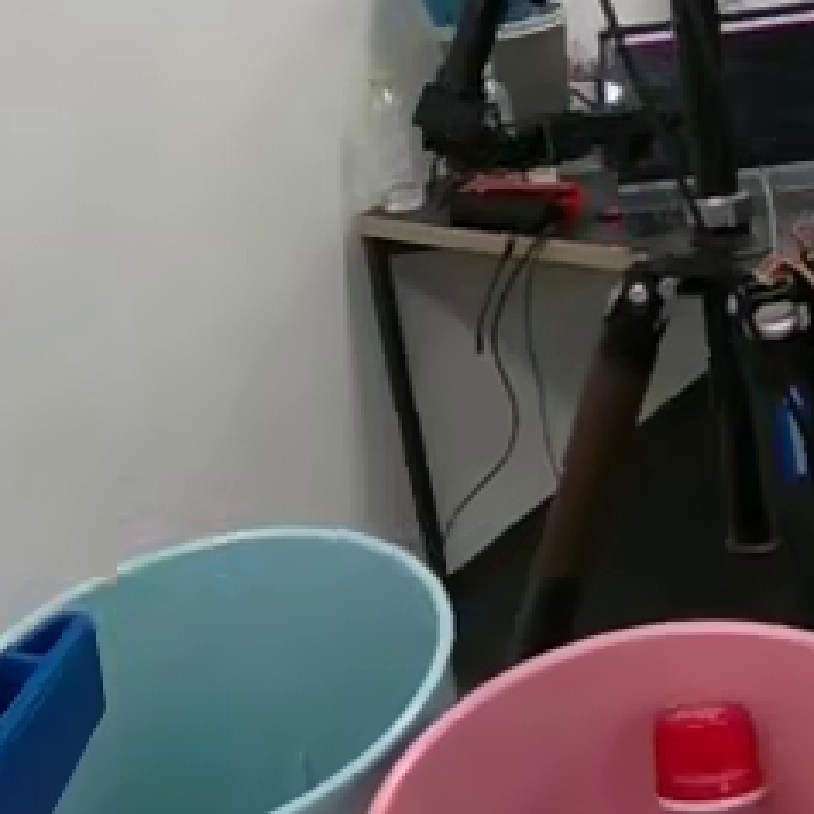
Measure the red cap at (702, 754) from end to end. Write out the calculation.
Real size: about 2.9 cm
Edges: (658, 759), (757, 750)
Size in pixels = sqrt((757 - 658)^2 + (759 - 750)^2) = 99 px
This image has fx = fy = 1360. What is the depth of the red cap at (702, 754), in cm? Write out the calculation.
Distance = focal length * real size / size in pixels = 1360 * 2.9 / 99 = 39.8 cm
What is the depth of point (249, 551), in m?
0.50
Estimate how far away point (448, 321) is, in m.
2.19
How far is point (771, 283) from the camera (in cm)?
87.0
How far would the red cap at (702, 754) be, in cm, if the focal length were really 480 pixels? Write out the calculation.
Distance = focal length * real size / size in pixels = 480 * 2.9 / 99 = 14.1 cm
